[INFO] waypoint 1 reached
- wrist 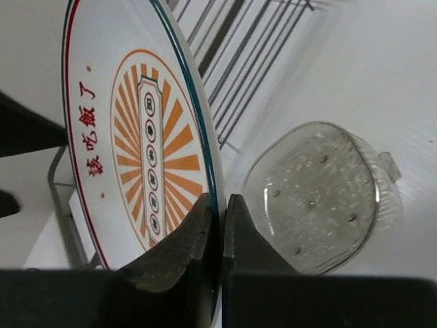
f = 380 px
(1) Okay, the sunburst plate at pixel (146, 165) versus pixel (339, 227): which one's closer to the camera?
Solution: The sunburst plate at pixel (146, 165).
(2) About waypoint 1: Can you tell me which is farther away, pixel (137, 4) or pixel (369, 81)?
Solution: Pixel (369, 81).
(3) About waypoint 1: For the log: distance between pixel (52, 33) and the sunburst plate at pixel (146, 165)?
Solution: 554 millimeters.
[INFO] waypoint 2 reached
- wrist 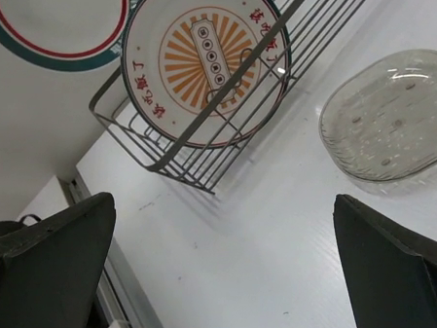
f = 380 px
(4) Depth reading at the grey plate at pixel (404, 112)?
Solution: 366 millimeters.
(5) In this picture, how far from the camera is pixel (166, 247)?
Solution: 476 millimeters.
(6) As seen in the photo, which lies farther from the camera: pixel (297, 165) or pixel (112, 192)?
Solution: Pixel (112, 192).
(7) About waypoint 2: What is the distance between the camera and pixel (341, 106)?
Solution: 410 millimeters.
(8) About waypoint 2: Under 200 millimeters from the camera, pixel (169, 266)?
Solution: No.
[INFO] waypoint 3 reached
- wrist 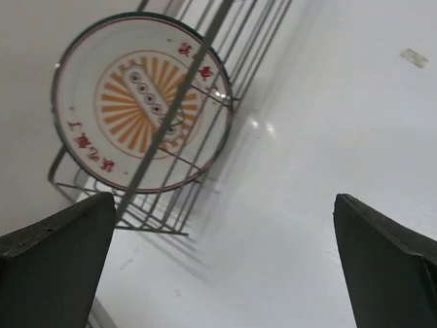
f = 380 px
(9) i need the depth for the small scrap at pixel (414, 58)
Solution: 329 millimeters.
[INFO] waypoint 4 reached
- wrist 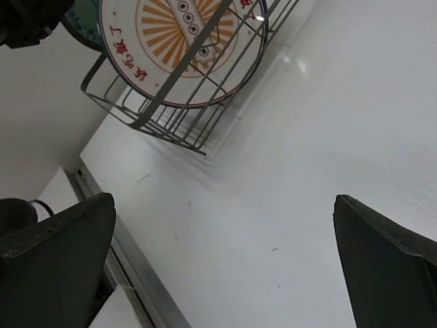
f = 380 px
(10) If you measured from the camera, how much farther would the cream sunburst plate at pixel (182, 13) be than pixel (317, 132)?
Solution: 72 millimeters.
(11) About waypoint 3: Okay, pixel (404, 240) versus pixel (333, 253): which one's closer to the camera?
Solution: Pixel (404, 240).
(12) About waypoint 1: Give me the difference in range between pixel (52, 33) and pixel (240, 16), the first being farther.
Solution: 117 millimeters.
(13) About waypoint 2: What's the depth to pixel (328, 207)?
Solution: 366 millimeters.
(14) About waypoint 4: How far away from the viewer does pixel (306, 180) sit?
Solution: 350 millimeters.
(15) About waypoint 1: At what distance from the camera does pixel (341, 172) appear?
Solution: 344 millimeters.
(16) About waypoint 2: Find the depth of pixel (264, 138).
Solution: 469 millimeters.
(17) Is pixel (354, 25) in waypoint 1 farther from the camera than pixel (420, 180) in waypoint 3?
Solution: Yes.
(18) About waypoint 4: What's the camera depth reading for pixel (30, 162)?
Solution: 745 millimeters.
